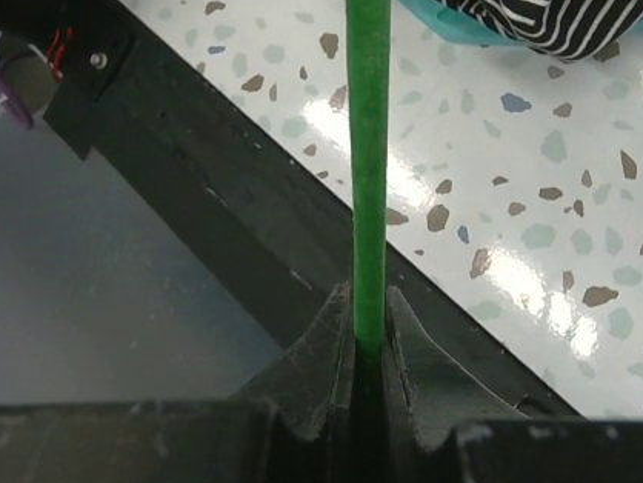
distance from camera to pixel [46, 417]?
about 0.035 meters
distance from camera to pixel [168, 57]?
about 0.498 meters
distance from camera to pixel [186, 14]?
about 0.490 meters
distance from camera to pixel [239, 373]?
about 0.473 meters
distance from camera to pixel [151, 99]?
about 0.507 meters
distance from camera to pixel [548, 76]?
about 0.358 meters
